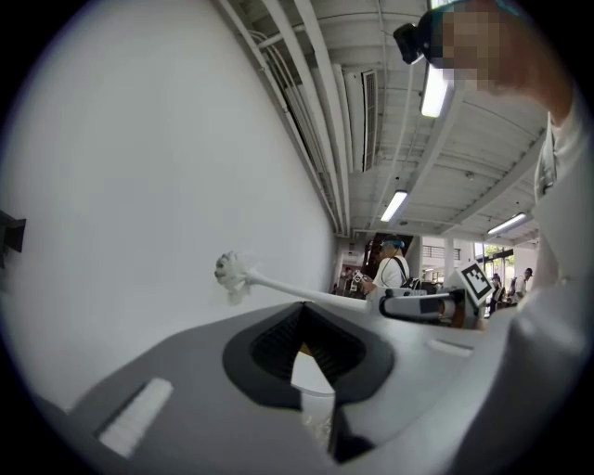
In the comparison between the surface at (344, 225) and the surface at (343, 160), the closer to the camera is the surface at (343, 160).
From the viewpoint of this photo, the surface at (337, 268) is 423 cm away.
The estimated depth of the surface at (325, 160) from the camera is 158 cm.
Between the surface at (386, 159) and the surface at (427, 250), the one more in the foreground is the surface at (386, 159).
